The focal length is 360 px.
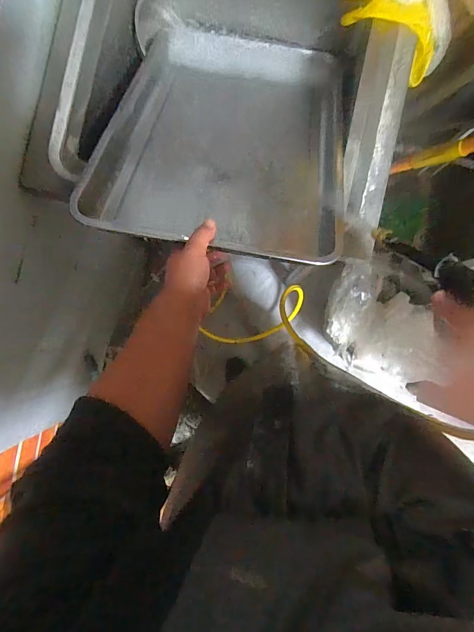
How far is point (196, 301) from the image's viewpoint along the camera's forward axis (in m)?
0.442

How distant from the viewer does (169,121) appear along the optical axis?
0.674 metres

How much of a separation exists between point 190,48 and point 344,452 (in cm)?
83.7

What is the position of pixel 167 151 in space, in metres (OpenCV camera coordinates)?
(-0.124, -0.294, 0.641)

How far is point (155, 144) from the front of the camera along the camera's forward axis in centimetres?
63.9

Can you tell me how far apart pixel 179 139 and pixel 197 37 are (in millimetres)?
281

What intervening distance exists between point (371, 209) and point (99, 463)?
0.542 metres

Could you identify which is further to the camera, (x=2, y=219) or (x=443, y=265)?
(x=2, y=219)

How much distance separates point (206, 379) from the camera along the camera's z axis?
1373 mm

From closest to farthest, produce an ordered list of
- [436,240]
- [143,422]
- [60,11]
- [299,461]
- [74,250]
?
1. [299,461]
2. [143,422]
3. [60,11]
4. [74,250]
5. [436,240]

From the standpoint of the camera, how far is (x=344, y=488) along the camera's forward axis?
0.269 metres

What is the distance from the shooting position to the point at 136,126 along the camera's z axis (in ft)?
2.069

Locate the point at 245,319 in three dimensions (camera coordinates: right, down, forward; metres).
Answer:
(0.034, 0.013, 1.387)

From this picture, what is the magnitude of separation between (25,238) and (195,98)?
42.6 centimetres

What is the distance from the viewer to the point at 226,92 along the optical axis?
746 millimetres

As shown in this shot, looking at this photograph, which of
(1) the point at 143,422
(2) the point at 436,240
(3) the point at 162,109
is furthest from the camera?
(2) the point at 436,240

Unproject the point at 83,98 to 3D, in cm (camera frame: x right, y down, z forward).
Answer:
(-26.7, -37.6, 62.1)

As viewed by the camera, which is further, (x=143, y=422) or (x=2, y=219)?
(x=2, y=219)

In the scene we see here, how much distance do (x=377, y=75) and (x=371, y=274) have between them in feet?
1.761

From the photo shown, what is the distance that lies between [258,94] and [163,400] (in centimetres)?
68.3

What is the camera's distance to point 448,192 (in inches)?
34.46

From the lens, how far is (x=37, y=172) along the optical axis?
2.112 ft

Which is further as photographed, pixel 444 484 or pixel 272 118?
pixel 272 118
